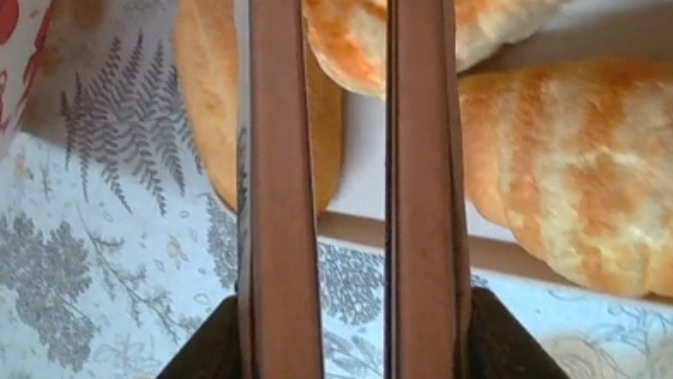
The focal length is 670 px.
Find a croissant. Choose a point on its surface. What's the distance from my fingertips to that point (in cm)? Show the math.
Where the fingertips would meet: at (353, 324), depth ≈ 9.6 cm
Croissant: at (658, 179), depth ≈ 16.7 cm
Ahead = object depth − fingertip depth = 16.7 − 9.6 = 7.1 cm
Right of the fingertips ≈ 7.8 cm
Down from the fingertips ≈ -1.2 cm
Distance = √(ahead² + right² + down²) = √(7.1² + 7.8² + (-1.2)²) = 10.6 cm
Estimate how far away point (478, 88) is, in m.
0.214
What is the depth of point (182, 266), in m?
0.346
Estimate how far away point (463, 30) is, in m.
0.208
